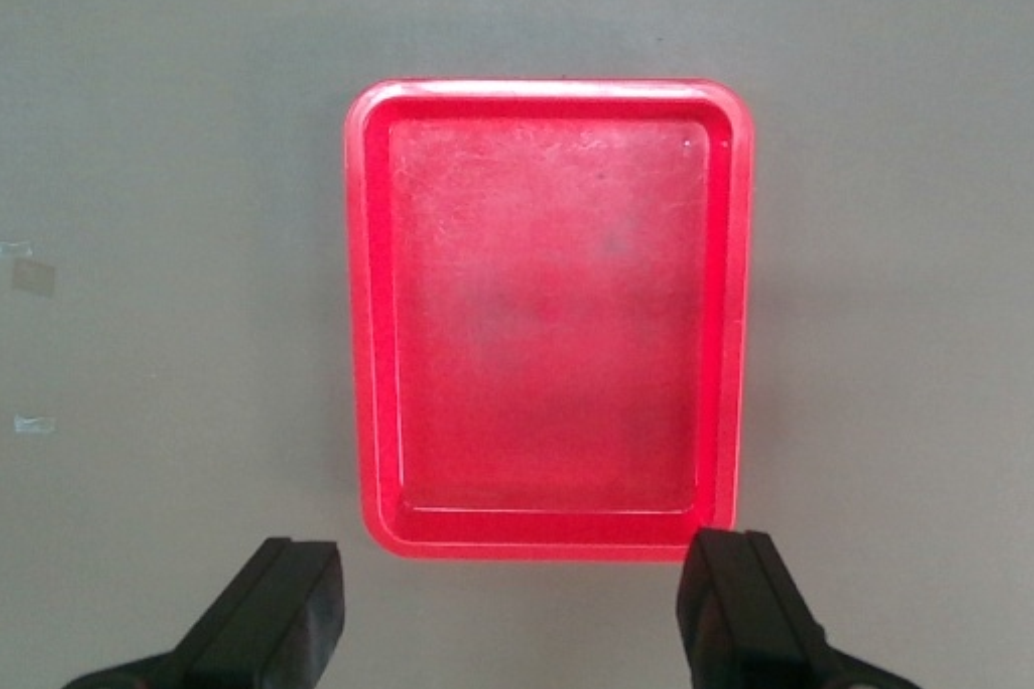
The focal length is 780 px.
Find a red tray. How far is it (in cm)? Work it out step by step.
Position in the image: (551, 230)
Opposite edges: (548, 81), (548, 557)
Apparent size = 557 - 81 = 476 px
True size ≈ 33.0 cm
Distance from the camera = focal length * true size / apparent size = 780 * 33.0 / 476 = 54.1 cm
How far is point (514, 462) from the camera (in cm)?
57.4
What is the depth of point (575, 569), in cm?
59.2
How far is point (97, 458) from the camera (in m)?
0.583
